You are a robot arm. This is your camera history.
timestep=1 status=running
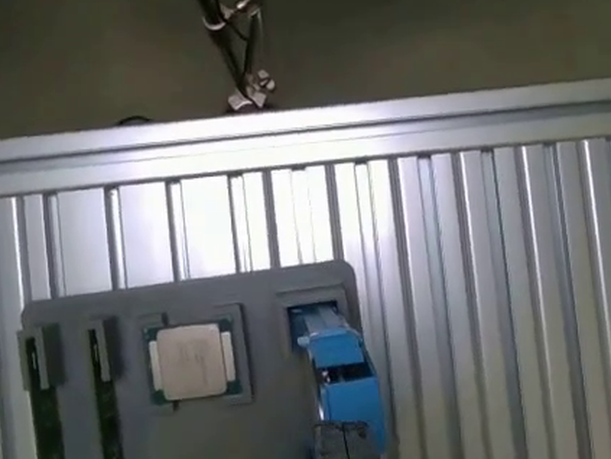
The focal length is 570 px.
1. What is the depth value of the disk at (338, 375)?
8 inches
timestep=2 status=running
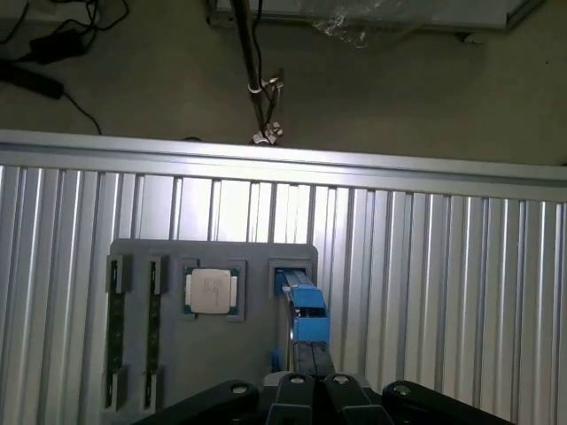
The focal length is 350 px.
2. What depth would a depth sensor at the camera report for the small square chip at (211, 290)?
13 inches
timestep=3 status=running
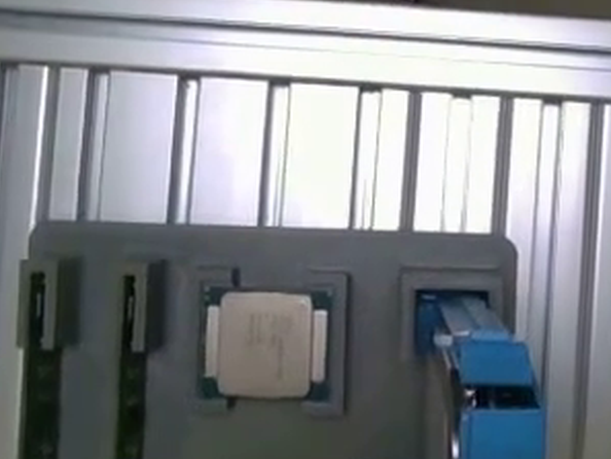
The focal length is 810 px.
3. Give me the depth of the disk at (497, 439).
7 inches
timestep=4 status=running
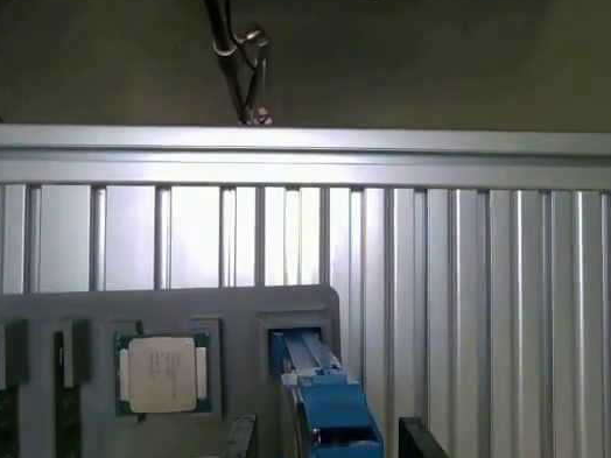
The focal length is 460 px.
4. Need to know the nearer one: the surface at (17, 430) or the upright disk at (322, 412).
the upright disk at (322, 412)
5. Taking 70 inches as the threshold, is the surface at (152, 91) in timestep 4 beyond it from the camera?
no
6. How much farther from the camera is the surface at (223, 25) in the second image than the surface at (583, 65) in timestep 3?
34 inches
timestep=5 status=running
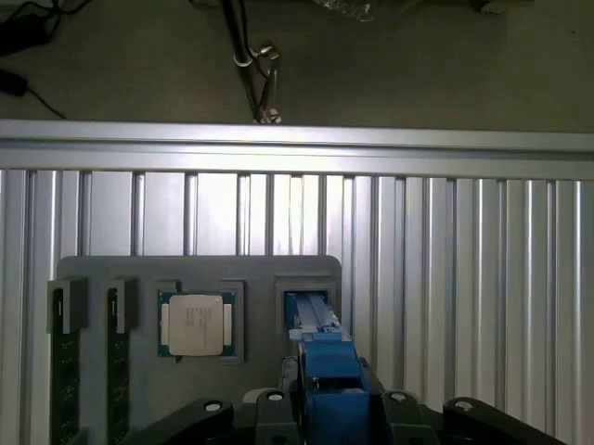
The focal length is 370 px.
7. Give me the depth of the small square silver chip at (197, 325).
10 inches
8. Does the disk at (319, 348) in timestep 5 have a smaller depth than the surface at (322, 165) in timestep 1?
yes
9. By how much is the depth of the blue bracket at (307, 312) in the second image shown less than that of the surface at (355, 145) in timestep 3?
6 inches
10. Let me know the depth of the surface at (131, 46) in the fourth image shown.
44 inches
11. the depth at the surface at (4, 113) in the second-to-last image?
43 inches
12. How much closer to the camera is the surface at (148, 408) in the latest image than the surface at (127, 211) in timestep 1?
4 inches
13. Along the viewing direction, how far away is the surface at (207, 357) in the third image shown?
13 inches
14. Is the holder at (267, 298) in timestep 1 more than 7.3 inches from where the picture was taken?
yes
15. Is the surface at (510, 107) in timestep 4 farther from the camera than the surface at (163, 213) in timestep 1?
yes
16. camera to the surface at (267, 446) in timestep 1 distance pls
13 inches
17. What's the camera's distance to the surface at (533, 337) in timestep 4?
11 inches
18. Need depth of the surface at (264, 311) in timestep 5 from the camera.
10 inches
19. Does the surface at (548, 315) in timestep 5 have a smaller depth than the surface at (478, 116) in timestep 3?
yes
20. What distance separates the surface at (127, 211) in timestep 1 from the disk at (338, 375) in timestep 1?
8 inches
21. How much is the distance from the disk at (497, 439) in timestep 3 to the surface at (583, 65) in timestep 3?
8 inches
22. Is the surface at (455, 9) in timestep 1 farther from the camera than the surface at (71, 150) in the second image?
yes
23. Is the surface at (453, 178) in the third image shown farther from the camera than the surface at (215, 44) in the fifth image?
no
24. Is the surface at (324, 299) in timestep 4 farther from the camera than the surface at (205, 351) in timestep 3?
no
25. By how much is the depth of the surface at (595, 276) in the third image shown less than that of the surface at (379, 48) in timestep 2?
35 inches
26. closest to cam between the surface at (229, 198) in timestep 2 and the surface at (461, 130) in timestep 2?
the surface at (229, 198) in timestep 2
